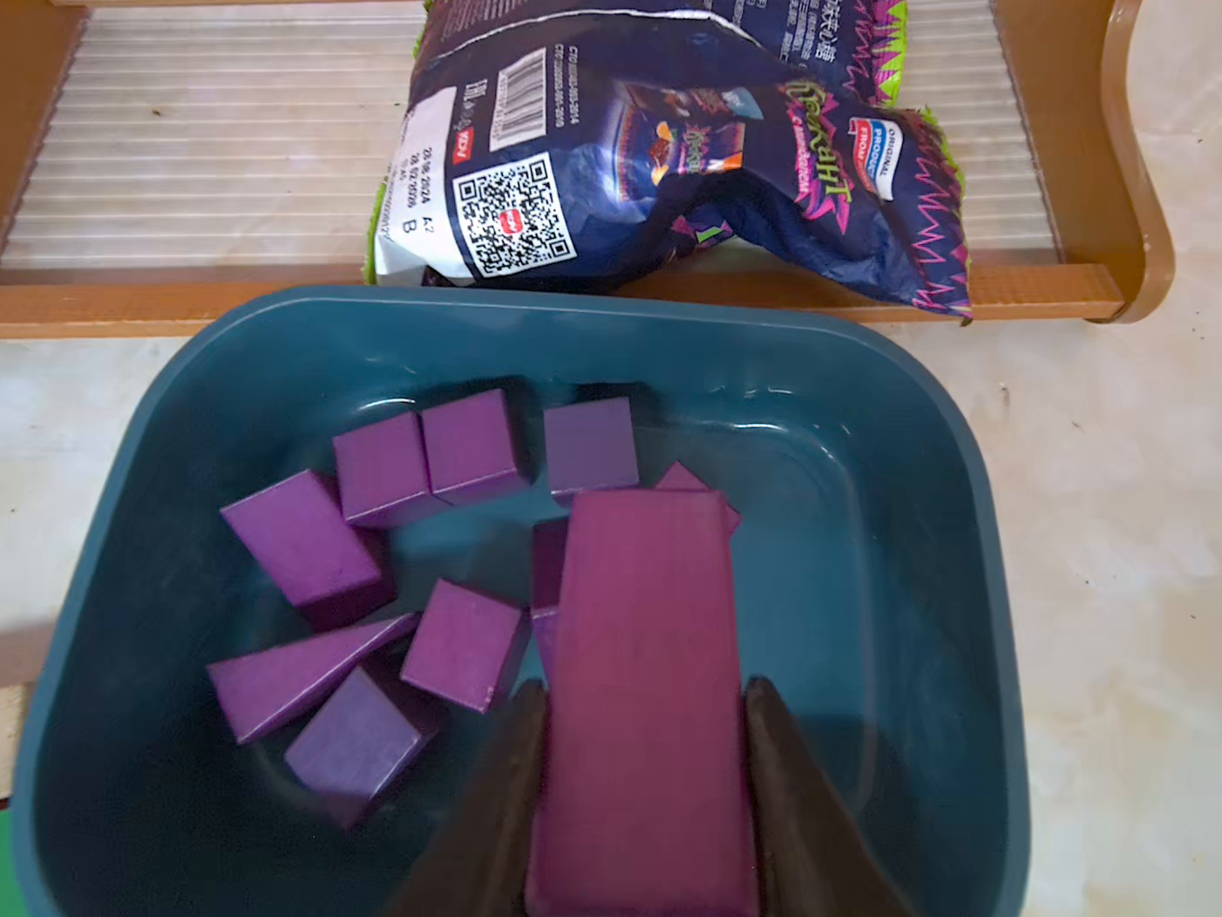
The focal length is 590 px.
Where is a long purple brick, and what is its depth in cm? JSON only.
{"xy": [643, 847], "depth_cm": 7.2}
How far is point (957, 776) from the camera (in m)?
0.158
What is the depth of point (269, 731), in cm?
18.3
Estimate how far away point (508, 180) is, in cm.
18.0
